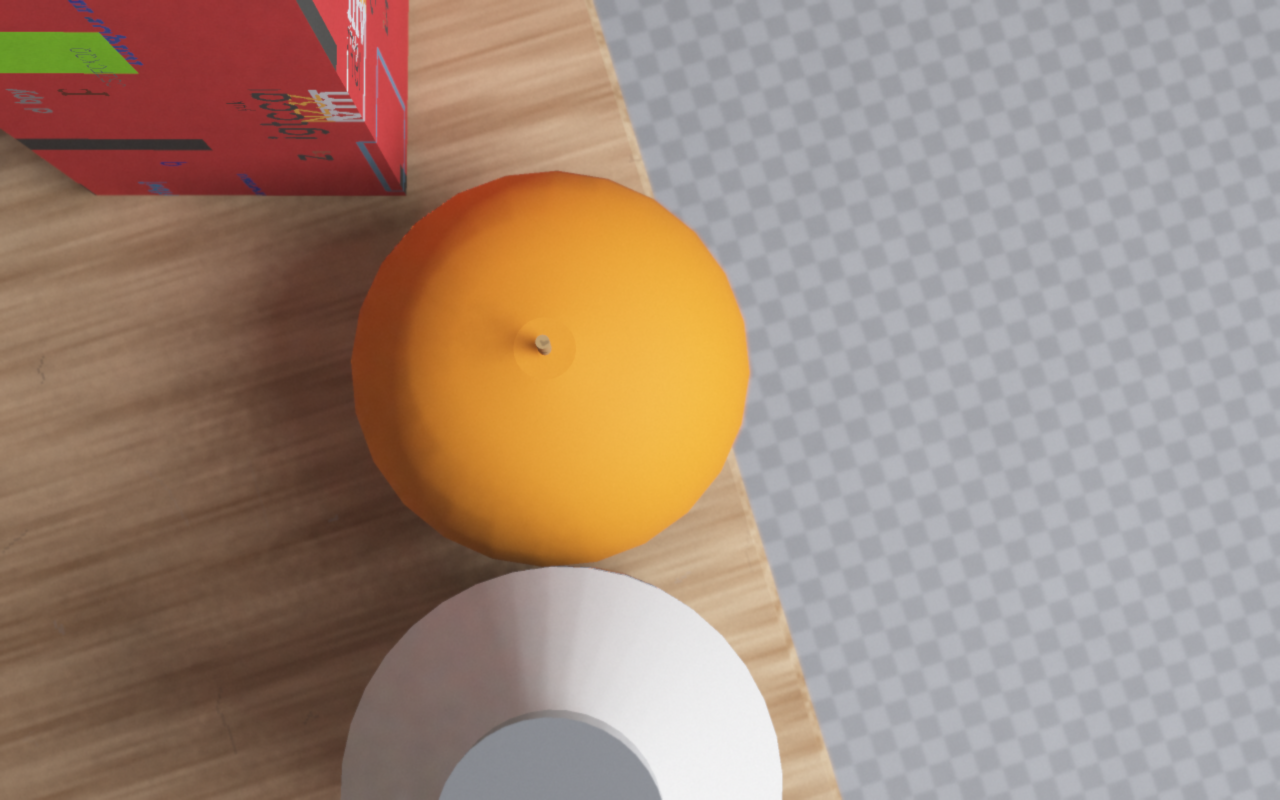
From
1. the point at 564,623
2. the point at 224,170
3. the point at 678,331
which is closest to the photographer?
the point at 564,623

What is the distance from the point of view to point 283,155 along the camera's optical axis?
371mm

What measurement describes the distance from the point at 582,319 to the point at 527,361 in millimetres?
13

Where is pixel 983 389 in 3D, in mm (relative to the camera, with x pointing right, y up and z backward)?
(226, 7, -1222)

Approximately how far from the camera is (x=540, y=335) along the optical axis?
327mm

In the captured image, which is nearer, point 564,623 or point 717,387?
point 564,623

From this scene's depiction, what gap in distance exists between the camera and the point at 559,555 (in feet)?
1.173

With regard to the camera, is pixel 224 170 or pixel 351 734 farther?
pixel 224 170

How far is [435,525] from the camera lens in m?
0.362

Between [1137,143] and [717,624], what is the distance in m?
0.916

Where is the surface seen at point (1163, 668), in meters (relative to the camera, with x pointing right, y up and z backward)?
(0.340, -0.174, -1.207)

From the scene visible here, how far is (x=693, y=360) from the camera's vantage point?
0.346 meters

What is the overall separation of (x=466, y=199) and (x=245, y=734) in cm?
13.0

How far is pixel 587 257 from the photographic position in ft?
1.123

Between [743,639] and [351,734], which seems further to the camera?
[743,639]

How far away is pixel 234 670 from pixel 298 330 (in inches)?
2.97

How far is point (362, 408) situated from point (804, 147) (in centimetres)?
90.7

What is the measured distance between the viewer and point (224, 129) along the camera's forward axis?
0.349m

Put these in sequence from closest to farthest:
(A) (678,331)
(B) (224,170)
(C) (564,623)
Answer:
(C) (564,623)
(A) (678,331)
(B) (224,170)

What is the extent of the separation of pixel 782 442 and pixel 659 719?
956 millimetres

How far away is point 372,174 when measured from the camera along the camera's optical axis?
0.389m

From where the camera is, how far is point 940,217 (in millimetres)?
1231

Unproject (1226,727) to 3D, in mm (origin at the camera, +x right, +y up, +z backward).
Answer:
(380, -212, -1204)
